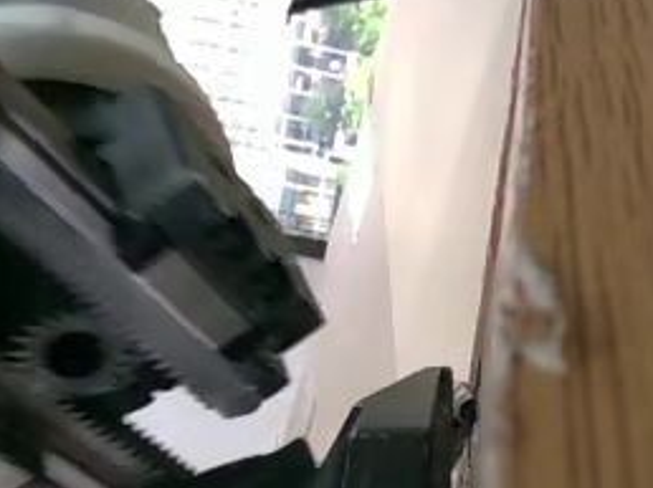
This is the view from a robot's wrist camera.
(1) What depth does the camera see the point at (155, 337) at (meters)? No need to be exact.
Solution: 0.15m.
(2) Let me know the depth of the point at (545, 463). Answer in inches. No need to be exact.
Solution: Maybe 2in.
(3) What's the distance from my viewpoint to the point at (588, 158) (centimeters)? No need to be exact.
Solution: Roughly 7cm from the viewpoint.
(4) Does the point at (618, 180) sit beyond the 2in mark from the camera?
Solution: yep
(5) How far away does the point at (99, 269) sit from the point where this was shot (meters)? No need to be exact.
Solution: Close to 0.14m.
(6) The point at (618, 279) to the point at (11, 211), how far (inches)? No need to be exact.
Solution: It comes to 4in.
